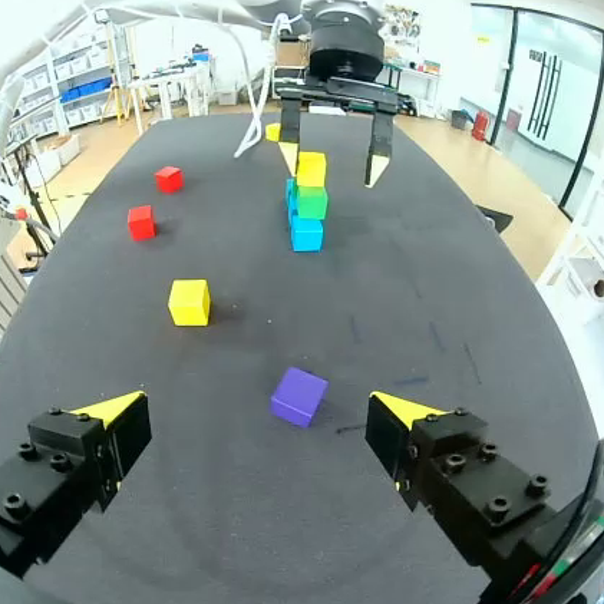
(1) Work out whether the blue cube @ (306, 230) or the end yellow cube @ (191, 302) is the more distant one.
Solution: blue cube
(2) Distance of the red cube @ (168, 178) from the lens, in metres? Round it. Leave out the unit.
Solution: 0.42
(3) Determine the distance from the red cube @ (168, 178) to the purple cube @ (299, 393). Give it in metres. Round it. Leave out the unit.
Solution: 0.37
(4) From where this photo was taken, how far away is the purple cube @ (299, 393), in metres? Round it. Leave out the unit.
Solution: 0.19
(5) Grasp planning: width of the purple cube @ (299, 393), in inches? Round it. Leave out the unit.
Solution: 1
